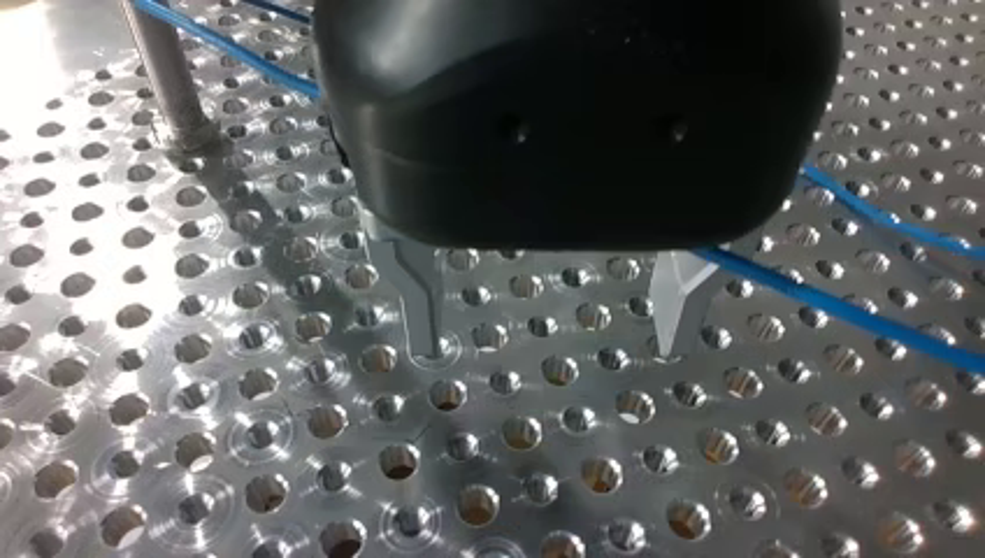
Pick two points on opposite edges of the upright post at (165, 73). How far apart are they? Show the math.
Physical size: about 1.1 cm
Edge pixels: (149, 80), (186, 66)
Size in pixels = sqrt((186 - 149)^2 + (80 - 66)^2) = 40 px
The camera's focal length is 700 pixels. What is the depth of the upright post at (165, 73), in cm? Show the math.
Distance from the camera = focal length * physical size / size in pixels = 700 * 1.1 / 40 = 19.3 cm
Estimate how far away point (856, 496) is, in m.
0.16
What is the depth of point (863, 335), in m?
0.18
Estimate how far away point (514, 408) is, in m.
0.17
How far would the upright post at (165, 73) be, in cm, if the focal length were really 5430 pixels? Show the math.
Distance from the camera = focal length * physical size / size in pixels = 5430 * 1.1 / 40 = 149.3 cm
